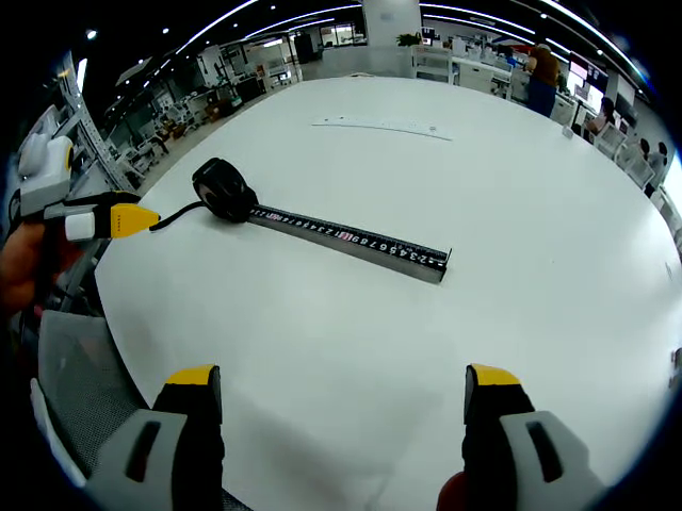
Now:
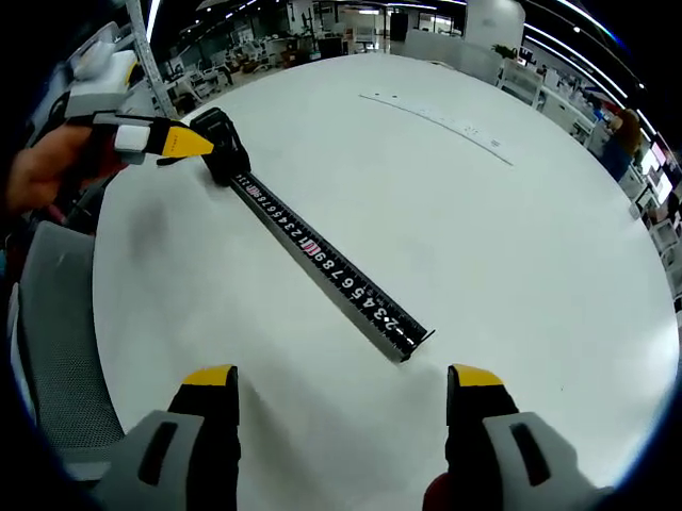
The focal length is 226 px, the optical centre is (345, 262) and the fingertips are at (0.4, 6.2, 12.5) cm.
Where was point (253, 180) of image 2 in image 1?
[267, 209]
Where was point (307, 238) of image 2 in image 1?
[339, 232]
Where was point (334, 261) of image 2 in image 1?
[367, 238]
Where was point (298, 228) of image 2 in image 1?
[328, 228]
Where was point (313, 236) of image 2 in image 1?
[343, 229]
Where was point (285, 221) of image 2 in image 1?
[315, 228]
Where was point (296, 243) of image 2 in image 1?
[334, 237]
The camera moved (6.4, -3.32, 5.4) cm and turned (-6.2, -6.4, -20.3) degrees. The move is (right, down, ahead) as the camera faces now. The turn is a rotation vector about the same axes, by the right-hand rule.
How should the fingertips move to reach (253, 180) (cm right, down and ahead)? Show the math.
In image 1: (267, 209)
Lens distortion: too large to triangulate
Depth by eye: about 21.7 cm
Right of the camera: about -9.9 cm
Down from the camera: about -8.8 cm
Offset = (right, down, depth) - fingertips = (-9.9, -8.8, 21.7) - (0.4, 6.2, 12.5) = (-10.3, -15.0, 9.2) cm
Between the fingers? no
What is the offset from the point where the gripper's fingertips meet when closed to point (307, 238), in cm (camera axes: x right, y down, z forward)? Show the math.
In image 1: (339, 232)
Lens distortion: small
Without the rotation = (339, 232) rotated by (6.2, 6.4, 20.3) degrees = (379, 211)
Disparity in x = 379 - 307 = 72 px
Pixels from centre = 379 - 345 = 34 px
Depth = (focal length * move right - pixels from centre * move ahead) / disparity = (226 * 6.4 - 34 * 5.4) / 72 = (1446.4 - 183.6) / 72 = 1262.8 / 72 = 17.5 cm
Right of the camera = (x - centre x) * depth / focal length = (307 - 345) * 17.5 / 226 = -2.9 cm
Down from the camera = (y - centre y) * depth / focal length = (238 - 262) * 17.5 / 226 = -1.9 cm
Offset = (right, down, depth) - fingertips = (-2.9, -1.9, 17.5) - (0.4, 6.2, 12.5) = (-3.3, -8.1, 5.0) cm
Between the fingers? no
